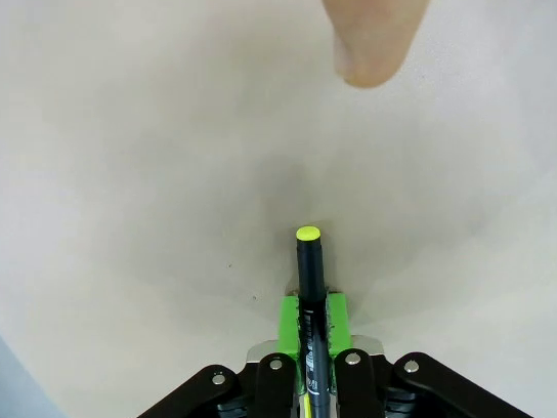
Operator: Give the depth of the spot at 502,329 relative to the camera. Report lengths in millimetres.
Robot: 152
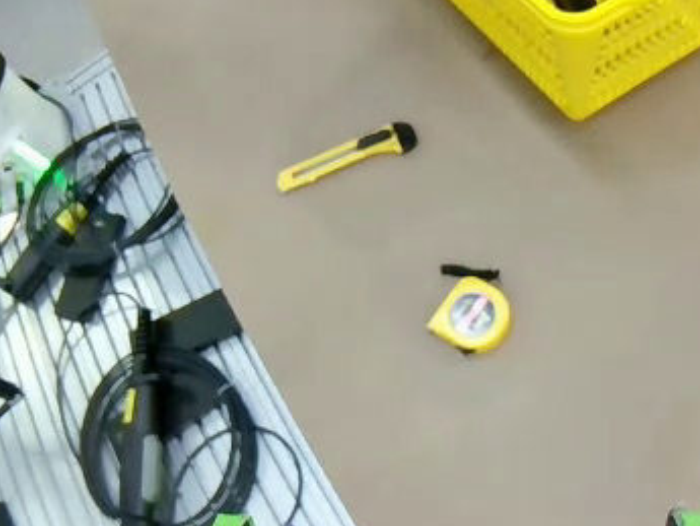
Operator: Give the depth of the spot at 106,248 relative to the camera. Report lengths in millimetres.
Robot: 922
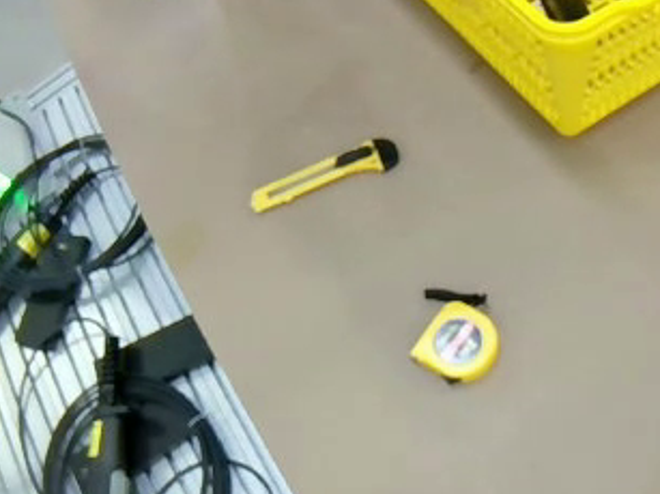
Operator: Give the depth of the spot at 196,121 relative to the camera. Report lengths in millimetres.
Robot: 816
